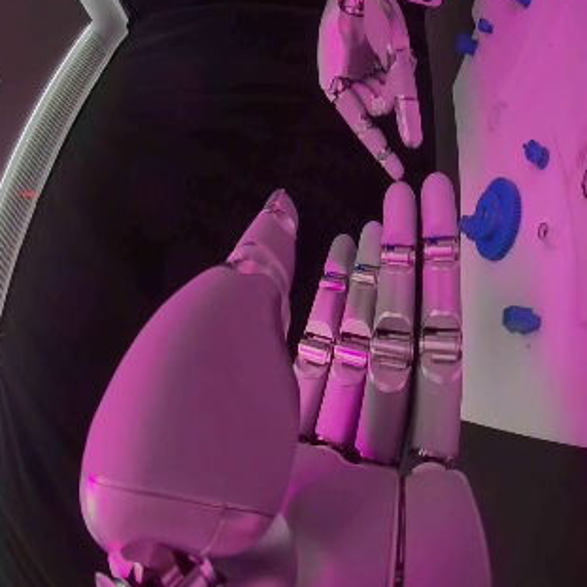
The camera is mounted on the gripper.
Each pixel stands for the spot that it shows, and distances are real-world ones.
Q1. distance from the point at (470, 155) to the point at (100, 87)?
A1. Roughly 163.0cm.

Q2. Depth estimate for the point at (100, 87), please.
A2. Roughly 96.3cm.

Q3. Could you work out the distance between the point at (176, 197) and the point at (150, 174)?
A3. Roughly 16.3cm.

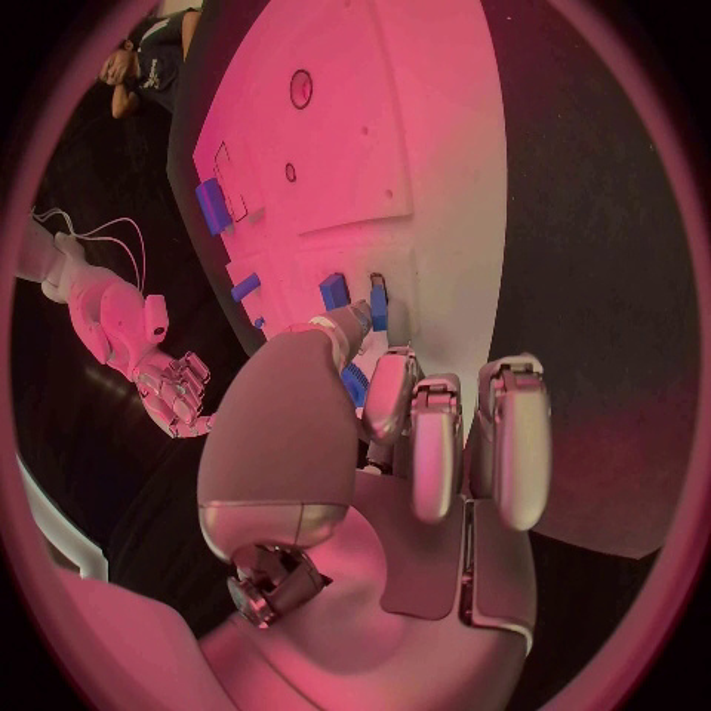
Q4. distance from the point at (185, 308) to the point at (452, 148)?
A4. Roughly 107.8cm.

Q5. Depth estimate for the point at (258, 188), please.
A5. Roughly 15.5cm.

Q6. Could you work out the distance between the point at (363, 157) and the point at (514, 322)?
A6. Roughly 11.6cm.

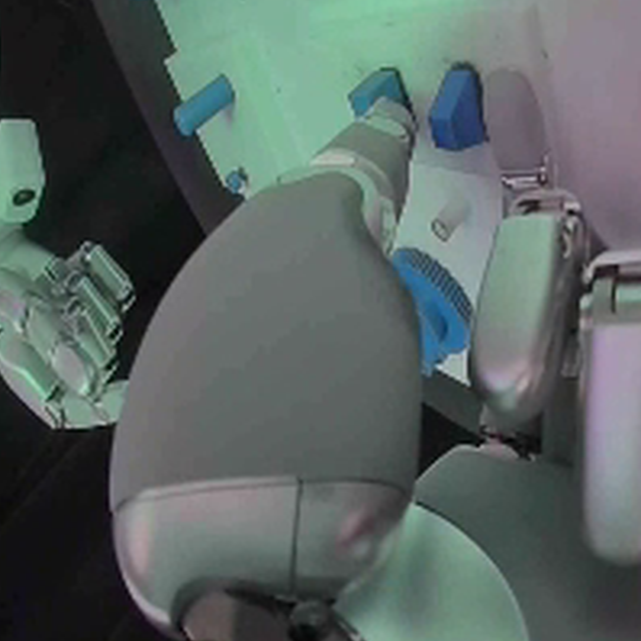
Q7. distance from the point at (620, 59) to the point at (401, 59)?
A7. Roughly 7.9cm.

Q8. Depth estimate for the point at (401, 59), please.
A8. Roughly 14.3cm.

Q9. Could you work out the distance between the point at (439, 181) and the point at (597, 201)?
A9. Roughly 7.1cm.

